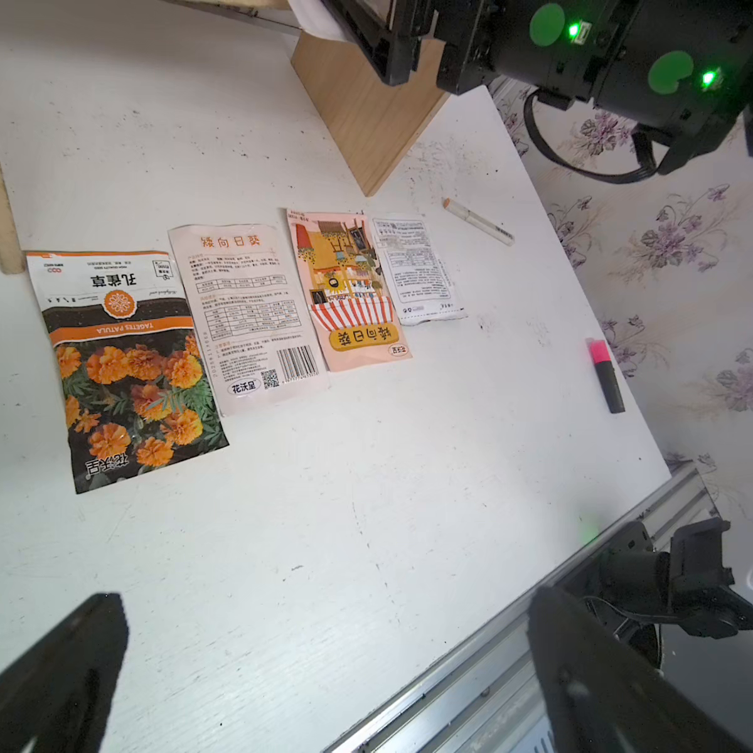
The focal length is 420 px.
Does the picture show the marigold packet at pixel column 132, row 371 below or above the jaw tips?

The marigold packet at pixel column 132, row 371 appears above the jaw tips in the picture.

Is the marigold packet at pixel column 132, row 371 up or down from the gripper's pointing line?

Move the gripper down.

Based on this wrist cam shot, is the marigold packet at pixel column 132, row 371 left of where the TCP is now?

yes

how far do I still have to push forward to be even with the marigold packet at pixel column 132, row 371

I'd say 0.234 m.

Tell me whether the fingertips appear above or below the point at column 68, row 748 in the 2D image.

The fingertips appear above the point at column 68, row 748 in the 2D image.

